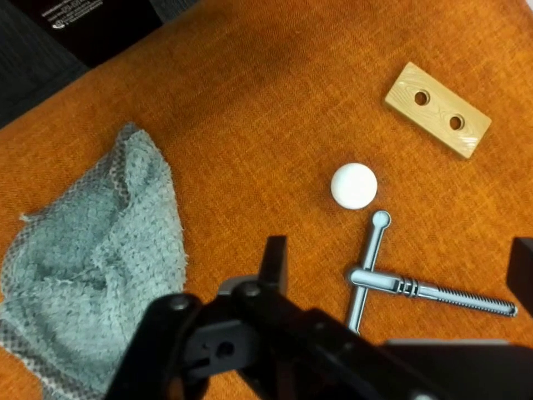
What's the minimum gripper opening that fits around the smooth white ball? About 3.7 centimeters.
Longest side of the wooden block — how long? About 8.8 centimeters, I think.
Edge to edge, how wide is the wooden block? Somewhere near 4.1 centimeters.
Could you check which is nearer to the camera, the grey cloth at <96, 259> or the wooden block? The grey cloth, it seems.
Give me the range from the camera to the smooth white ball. That's 32.8 centimeters.
